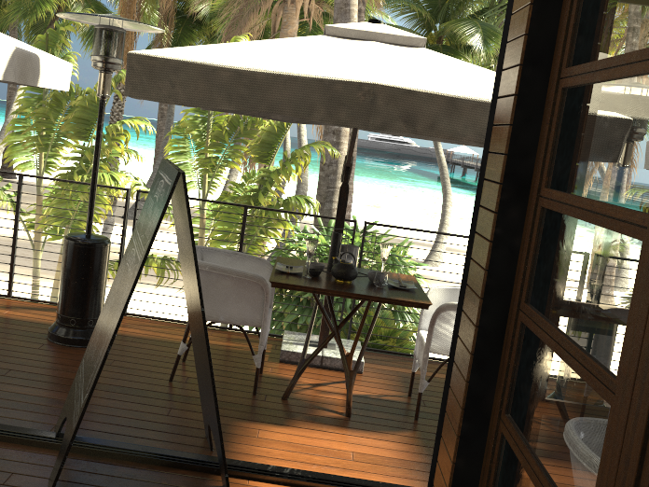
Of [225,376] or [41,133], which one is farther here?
[41,133]

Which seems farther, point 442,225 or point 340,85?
point 442,225

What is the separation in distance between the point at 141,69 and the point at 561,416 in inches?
95.9

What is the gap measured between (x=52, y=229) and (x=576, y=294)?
10867mm

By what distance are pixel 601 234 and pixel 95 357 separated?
2126 millimetres

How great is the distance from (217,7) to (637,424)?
29.5 metres

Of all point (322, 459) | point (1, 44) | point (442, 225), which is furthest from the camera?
point (442, 225)

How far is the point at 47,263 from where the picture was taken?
17.8 m

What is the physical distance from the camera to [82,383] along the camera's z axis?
3614mm

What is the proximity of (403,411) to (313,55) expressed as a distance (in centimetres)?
224

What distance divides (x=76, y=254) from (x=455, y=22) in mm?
27269

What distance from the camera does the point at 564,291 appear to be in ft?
9.26

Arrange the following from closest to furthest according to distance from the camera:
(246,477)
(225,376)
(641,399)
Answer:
(641,399), (246,477), (225,376)

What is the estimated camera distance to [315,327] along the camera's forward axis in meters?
10.8

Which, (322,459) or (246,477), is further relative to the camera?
(322,459)

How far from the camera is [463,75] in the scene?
4300 mm

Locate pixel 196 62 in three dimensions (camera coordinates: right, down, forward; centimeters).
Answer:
(-61, -85, 387)

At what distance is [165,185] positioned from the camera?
3.45 m

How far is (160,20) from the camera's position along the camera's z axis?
2010 centimetres

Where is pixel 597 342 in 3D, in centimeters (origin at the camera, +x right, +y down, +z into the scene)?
(79, 29, 247)

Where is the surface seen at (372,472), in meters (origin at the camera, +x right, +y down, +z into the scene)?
(0.23, 1.13, 4.12)

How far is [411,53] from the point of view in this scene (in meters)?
4.60

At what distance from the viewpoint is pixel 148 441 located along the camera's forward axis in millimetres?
4056
